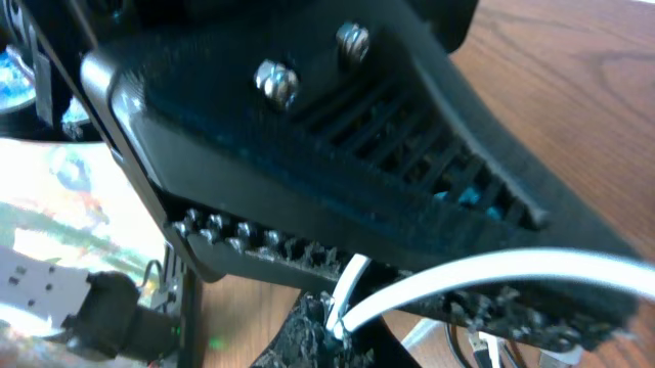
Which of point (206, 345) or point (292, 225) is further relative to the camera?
point (206, 345)

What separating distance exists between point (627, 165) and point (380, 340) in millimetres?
374

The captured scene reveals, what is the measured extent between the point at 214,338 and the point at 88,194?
2.524 feet

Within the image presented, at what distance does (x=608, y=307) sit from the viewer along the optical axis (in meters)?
0.047

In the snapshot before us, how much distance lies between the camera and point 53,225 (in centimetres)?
100.0

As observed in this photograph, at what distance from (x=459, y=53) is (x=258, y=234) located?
1.921 ft

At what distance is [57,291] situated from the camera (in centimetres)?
34.6

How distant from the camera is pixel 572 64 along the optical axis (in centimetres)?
41.3

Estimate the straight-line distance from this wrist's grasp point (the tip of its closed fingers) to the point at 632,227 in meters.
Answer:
0.321

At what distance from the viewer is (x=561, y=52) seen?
434 millimetres

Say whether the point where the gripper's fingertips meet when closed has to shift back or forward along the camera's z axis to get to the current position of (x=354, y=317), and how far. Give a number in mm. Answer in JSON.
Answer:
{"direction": "back", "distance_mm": 34}

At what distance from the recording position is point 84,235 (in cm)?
104.8

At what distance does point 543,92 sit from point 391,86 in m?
0.444

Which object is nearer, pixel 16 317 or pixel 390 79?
pixel 390 79

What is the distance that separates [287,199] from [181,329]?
1.673ft

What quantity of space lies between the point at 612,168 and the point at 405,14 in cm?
36.0

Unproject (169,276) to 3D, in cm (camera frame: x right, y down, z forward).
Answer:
(-26.3, 15.9, 56.0)

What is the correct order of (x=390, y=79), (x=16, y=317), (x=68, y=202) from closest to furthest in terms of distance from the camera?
(x=390, y=79), (x=16, y=317), (x=68, y=202)

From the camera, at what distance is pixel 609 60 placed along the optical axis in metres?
0.388

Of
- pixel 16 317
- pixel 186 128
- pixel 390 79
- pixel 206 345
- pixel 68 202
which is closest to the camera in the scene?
pixel 186 128

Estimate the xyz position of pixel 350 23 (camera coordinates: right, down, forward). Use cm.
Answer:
(0.5, -3.1, 6.4)

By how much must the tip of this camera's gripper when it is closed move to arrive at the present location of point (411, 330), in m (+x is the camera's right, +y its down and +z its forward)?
(0.086, 0.111, 0.230)

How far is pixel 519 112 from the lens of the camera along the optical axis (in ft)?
1.354

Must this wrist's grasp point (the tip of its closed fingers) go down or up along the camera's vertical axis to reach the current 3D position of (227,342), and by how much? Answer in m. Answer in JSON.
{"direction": "down", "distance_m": 0.180}

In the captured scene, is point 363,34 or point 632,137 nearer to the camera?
point 363,34

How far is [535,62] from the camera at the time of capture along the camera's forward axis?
0.447 metres

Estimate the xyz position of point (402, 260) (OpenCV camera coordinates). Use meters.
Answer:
(0.012, 0.011, 0.049)
